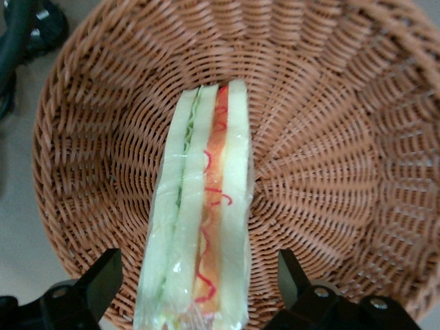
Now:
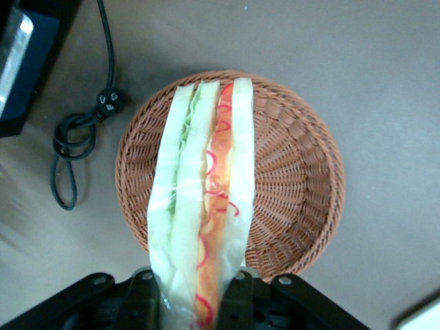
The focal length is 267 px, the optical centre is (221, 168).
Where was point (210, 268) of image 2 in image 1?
moved
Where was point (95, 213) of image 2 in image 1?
[13, 223]
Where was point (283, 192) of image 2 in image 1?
[332, 205]
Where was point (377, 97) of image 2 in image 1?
out of view
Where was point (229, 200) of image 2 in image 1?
moved
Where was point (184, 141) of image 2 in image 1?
moved
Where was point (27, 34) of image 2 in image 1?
out of view
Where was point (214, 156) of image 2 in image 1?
moved
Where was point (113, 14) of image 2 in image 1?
out of view
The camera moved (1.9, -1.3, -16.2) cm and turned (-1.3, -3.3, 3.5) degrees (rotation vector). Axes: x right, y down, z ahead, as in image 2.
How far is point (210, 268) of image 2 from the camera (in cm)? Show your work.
In image 1: it moved, so can't triangulate
Estimated depth ≈ 10.6 cm
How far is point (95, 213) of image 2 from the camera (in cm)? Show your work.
In image 1: (13, 223)
Lens distortion: small
Corrected for the turn = (13, 223) rotated by (1.3, 3.3, -3.5) degrees = (41, 226)
Parallax in x = 41 - 95 = -54 px
Pixels from centre = 41 - 221 = -180 px
Depth = (focal length × move right - pixels from centre × move ahead) / parallax = (267 × 1.9 - (-180) × (-16.2)) / (-54) = (507.3 - 2916) / (-54) = -2408.7 / (-54) = 44.6 cm
